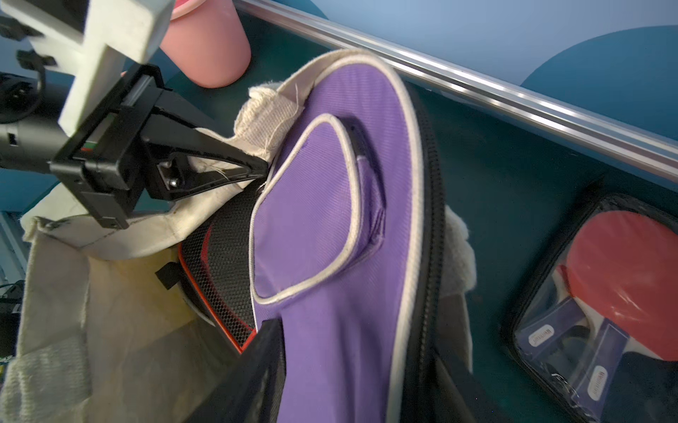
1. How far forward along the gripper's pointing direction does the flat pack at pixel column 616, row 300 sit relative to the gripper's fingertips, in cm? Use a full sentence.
In the gripper's forward direction, the gap from the tips to the flat pack at pixel column 616, row 300 measures 14.8 centimetres.
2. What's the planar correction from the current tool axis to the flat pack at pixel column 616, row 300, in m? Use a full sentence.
The alignment correction needed for the flat pack at pixel column 616, row 300 in gripper coordinates is 0.337 metres to the right and 0.141 metres down.
